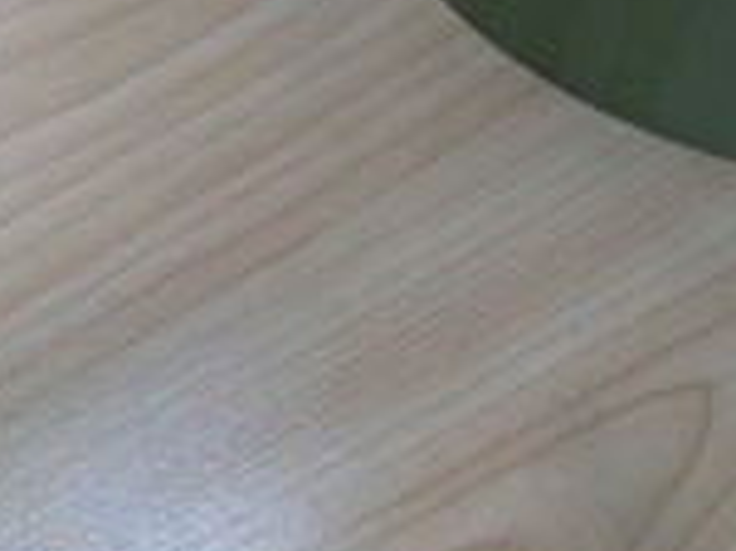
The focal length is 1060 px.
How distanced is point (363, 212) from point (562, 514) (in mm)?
57

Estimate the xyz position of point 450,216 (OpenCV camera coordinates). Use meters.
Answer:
(0.013, -0.009, 0.167)

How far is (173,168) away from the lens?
0.546ft

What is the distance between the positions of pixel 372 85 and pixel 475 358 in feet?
0.19

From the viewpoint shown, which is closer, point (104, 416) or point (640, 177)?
point (104, 416)

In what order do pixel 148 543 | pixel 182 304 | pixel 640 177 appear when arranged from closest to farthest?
pixel 148 543 < pixel 182 304 < pixel 640 177

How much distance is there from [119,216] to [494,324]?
0.06m

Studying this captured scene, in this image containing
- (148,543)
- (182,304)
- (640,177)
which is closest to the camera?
(148,543)

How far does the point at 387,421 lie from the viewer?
142 mm

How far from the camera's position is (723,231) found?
0.17 meters

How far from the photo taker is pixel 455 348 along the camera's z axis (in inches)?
5.96

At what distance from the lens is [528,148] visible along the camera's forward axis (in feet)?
0.59

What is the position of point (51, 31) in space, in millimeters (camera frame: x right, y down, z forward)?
(-55, -42, 183)

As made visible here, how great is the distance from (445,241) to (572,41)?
43mm

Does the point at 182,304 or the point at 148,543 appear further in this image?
the point at 182,304

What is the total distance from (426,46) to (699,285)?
6.4 centimetres

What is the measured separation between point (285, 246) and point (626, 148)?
6.2 centimetres

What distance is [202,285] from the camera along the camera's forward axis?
0.15 meters

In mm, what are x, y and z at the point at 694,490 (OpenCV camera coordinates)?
(43, 29, 142)

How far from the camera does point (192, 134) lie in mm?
172

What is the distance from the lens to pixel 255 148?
0.17m

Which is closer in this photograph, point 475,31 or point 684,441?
point 684,441

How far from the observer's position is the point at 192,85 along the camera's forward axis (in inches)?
7.05
